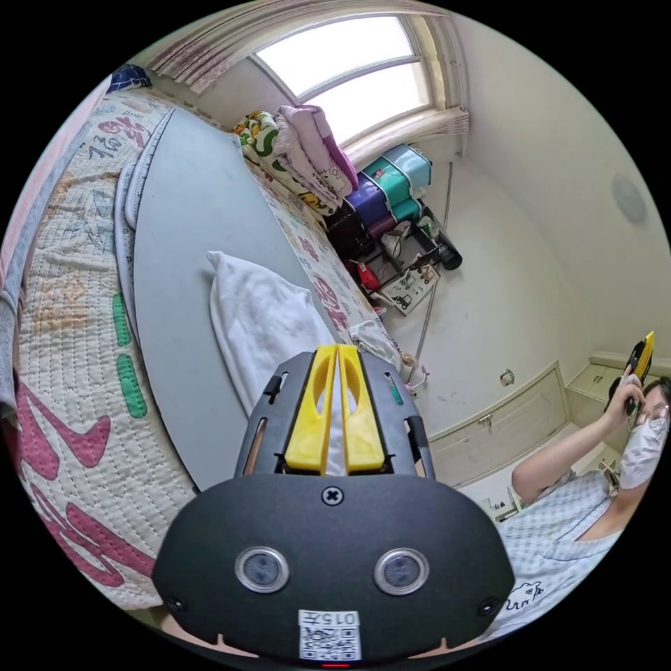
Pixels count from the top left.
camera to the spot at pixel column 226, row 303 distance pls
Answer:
About 9.0 in
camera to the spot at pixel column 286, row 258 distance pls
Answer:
About 21.1 in
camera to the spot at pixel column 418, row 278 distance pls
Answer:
About 92.9 in
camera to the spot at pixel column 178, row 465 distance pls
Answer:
About 4.5 in
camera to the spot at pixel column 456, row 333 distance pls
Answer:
About 91.6 in
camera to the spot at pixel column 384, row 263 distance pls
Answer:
About 104.0 in
